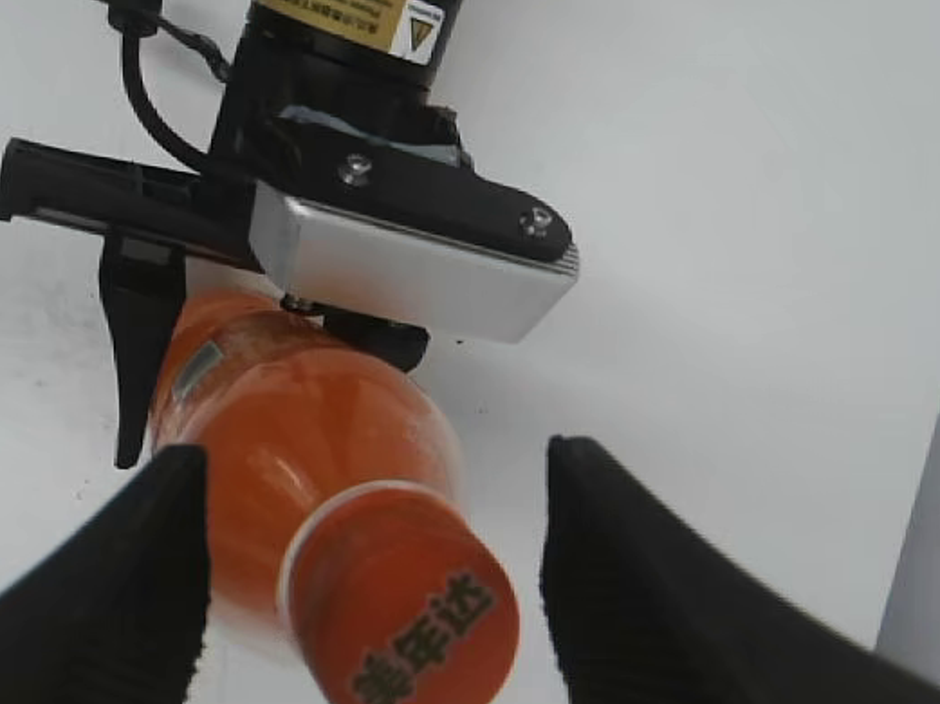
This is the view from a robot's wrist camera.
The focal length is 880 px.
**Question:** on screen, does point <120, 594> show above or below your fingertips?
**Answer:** below

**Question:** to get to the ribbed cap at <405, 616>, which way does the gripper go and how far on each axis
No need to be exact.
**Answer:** right: 2 millimeters, down: 6 millimeters, back: 14 millimeters

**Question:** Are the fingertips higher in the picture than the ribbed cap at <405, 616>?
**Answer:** yes

